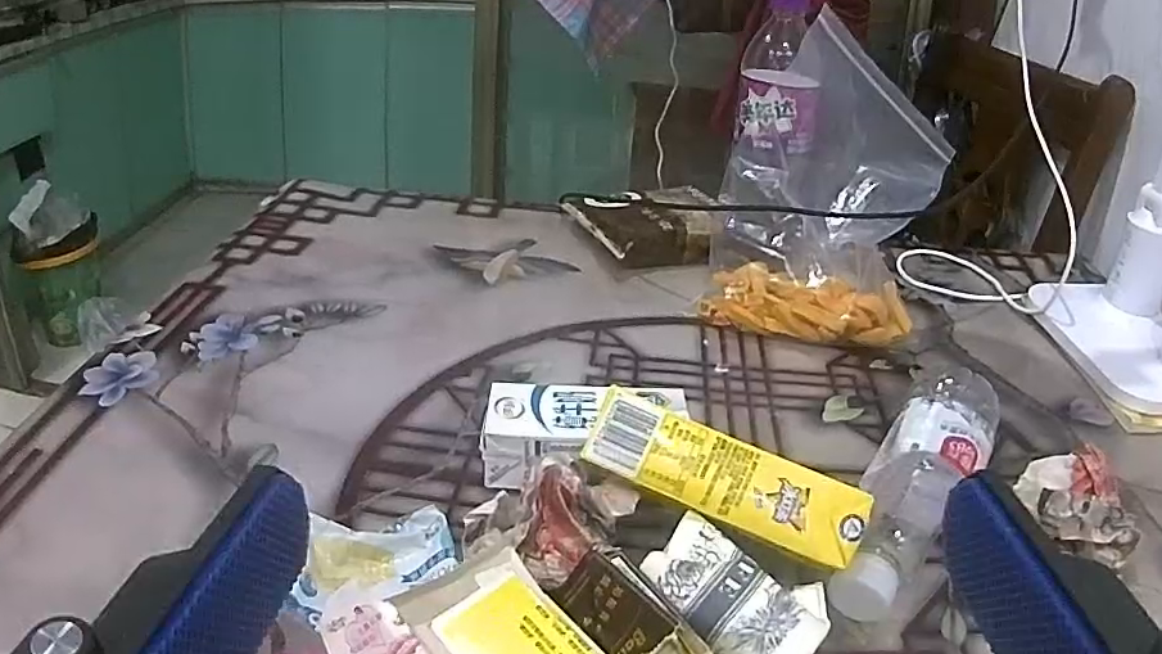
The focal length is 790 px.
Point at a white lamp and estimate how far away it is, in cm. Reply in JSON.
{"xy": [1138, 294], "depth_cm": 60.1}
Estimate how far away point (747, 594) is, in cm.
30.1
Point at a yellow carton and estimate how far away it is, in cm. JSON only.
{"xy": [727, 481], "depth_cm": 33.6}
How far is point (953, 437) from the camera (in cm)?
39.2
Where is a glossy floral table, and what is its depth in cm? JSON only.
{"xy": [213, 423], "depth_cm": 43.0}
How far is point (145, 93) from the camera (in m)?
2.316
